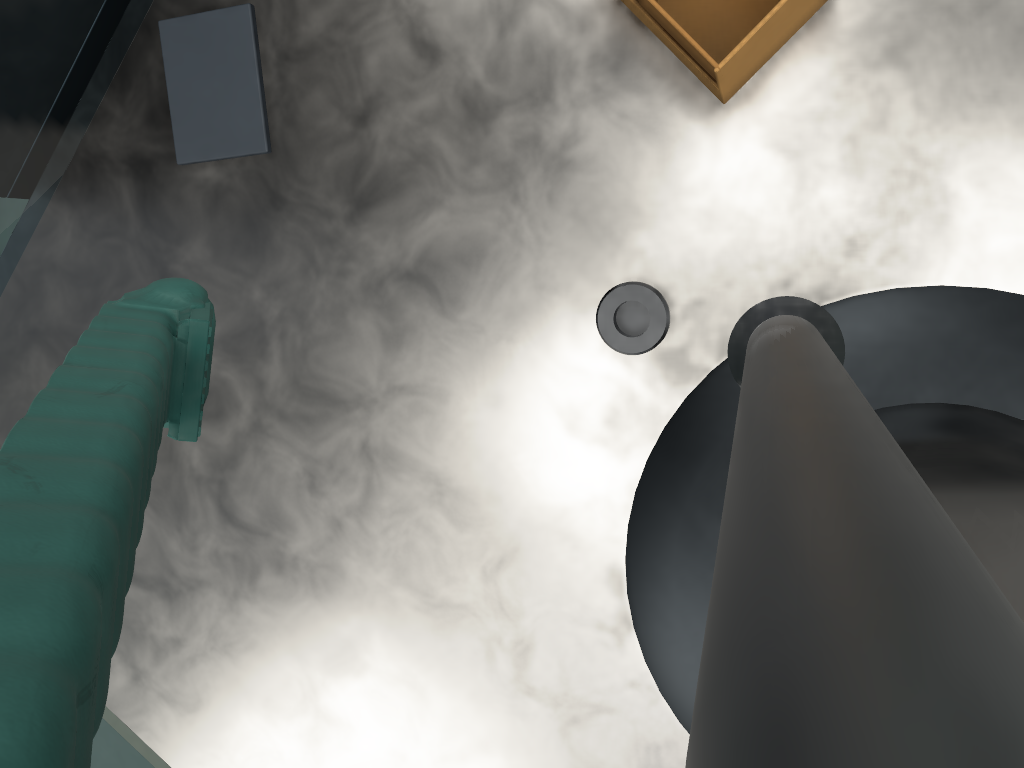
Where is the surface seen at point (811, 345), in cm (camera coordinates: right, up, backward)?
(6.6, 0.8, -19.1)

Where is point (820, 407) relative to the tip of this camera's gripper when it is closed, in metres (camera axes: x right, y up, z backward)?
(0.047, 0.003, 0.189)

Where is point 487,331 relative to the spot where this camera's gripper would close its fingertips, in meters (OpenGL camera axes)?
(-0.014, 0.048, -0.401)

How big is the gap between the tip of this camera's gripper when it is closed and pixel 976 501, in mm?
282

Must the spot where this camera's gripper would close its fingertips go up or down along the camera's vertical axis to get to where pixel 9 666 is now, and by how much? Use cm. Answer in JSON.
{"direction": "down", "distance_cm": 2.2}

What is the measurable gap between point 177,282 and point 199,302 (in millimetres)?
12

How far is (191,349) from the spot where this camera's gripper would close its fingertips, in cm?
10.1

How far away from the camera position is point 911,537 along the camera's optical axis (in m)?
0.064

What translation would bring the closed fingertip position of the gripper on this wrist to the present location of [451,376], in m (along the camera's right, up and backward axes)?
(-0.044, 0.012, -0.416)

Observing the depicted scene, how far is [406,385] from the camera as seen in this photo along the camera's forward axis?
73.1 centimetres

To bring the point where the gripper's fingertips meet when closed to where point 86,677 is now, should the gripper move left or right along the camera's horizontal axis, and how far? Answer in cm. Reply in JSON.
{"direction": "left", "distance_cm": 4.2}

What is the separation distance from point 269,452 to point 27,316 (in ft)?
0.916

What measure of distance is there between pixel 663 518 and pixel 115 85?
600mm

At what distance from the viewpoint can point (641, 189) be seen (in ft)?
2.148

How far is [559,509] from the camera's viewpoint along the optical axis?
2.329 ft

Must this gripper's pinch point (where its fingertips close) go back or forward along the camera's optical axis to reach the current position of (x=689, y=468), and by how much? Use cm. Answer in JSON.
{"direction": "forward", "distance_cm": 35.7}

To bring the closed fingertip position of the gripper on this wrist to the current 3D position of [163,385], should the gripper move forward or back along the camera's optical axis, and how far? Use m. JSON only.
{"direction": "back", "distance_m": 0.091}

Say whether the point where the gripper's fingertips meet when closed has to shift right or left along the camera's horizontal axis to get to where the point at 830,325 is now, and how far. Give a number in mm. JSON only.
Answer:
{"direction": "right", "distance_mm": 106}

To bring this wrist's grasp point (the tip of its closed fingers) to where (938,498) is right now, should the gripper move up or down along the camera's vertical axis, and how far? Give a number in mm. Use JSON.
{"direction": "down", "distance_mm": 54}

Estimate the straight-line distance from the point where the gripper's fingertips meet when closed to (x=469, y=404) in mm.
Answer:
416
